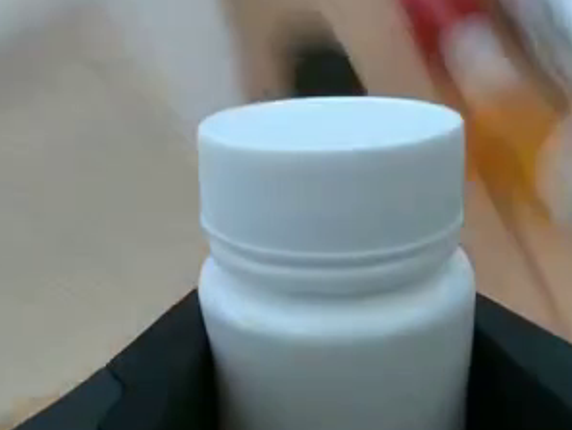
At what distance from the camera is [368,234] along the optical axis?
7.3cm

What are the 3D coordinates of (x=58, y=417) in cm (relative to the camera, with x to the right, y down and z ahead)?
(-2.3, 2.1, 6.3)

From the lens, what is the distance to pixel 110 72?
147 mm

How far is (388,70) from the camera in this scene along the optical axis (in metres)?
0.403

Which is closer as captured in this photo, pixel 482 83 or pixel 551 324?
pixel 551 324

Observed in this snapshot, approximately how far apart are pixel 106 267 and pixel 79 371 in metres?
0.086

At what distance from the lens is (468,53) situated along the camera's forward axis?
1.228 feet

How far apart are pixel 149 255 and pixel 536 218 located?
0.199 m

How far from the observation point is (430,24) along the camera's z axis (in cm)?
38.7

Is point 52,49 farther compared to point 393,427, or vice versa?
point 52,49

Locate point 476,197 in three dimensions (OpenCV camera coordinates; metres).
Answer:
(0.100, -0.009, 0.330)

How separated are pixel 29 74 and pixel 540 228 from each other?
251 mm

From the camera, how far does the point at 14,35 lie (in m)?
0.136

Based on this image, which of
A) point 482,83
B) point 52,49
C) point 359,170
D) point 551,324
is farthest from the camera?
point 482,83

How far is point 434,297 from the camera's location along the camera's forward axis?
0.079 metres

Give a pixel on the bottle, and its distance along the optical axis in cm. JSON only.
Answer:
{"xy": [332, 305], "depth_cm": 7.7}

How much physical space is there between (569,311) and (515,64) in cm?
15.7

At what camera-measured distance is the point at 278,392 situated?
0.262 feet
